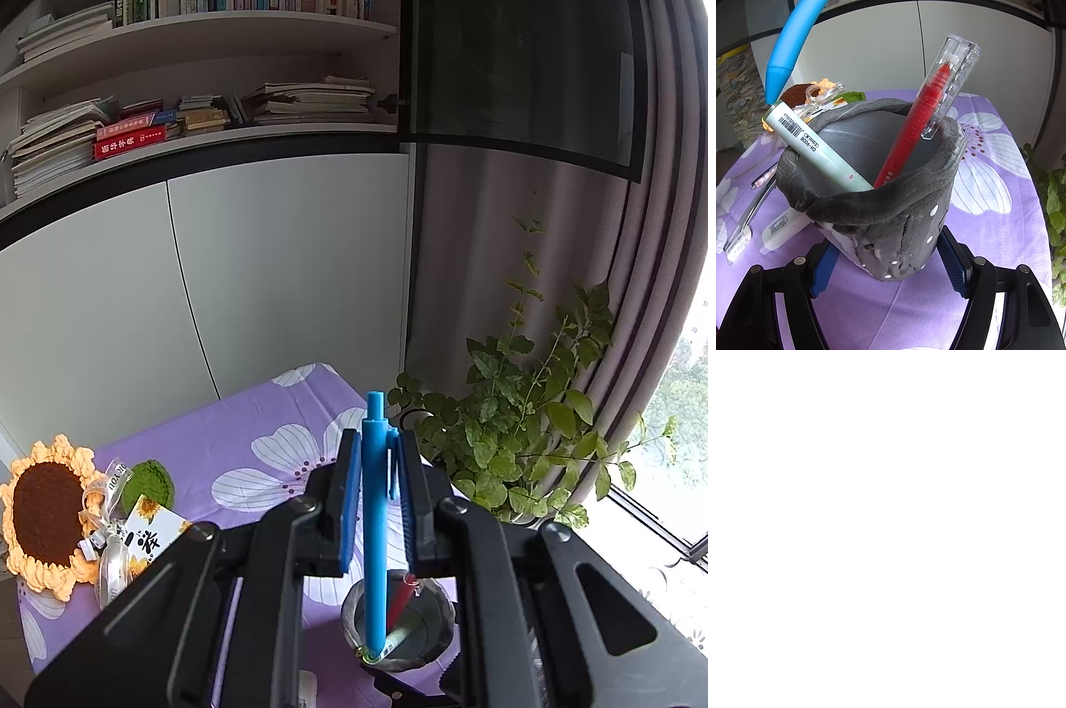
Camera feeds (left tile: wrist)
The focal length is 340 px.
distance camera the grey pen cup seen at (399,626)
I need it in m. 0.178m
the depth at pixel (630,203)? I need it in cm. 38.5cm
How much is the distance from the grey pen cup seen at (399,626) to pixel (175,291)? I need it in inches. 23.4in
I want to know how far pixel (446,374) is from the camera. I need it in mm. 949mm
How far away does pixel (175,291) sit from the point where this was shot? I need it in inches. 21.3in
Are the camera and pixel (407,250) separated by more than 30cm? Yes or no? yes
